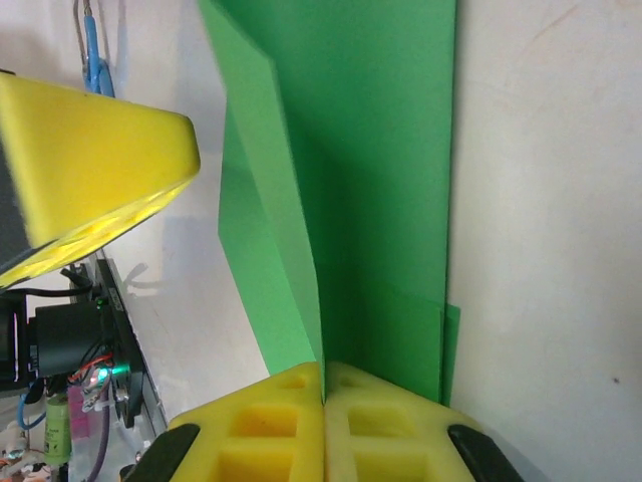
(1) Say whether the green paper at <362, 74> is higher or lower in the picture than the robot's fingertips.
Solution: Higher.
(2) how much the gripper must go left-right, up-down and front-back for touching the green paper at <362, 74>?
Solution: 8 millimetres to the right, 66 millimetres up and 24 millimetres forward.
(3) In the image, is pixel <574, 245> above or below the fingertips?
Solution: Above.
